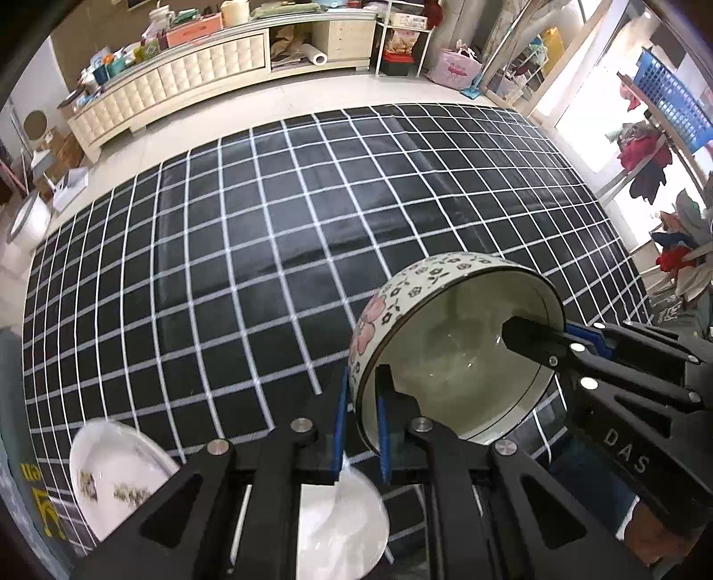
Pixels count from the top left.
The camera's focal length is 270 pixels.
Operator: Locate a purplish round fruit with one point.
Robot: Purplish round fruit not found
Operator: Checking: how far is the surface at (411,495) from my camera right now? In mm, please. Roughly is fine. Spell it out.
Robot: One hundred ninety-nine millimetres
